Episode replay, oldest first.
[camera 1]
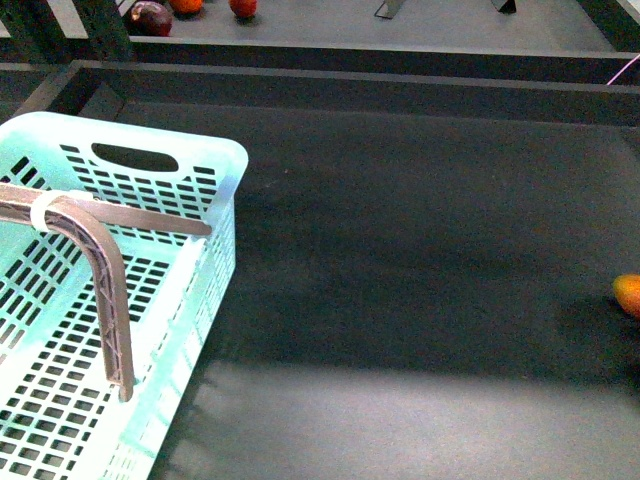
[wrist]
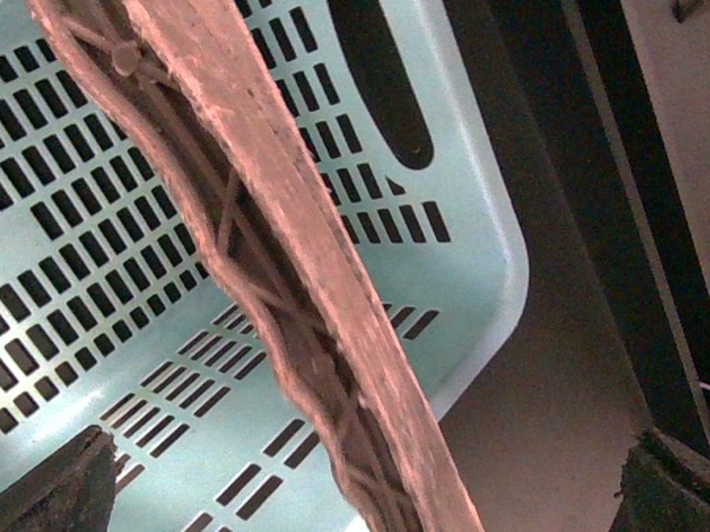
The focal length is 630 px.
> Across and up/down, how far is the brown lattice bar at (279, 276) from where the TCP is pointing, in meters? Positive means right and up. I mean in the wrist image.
[-0.013, 0.032]
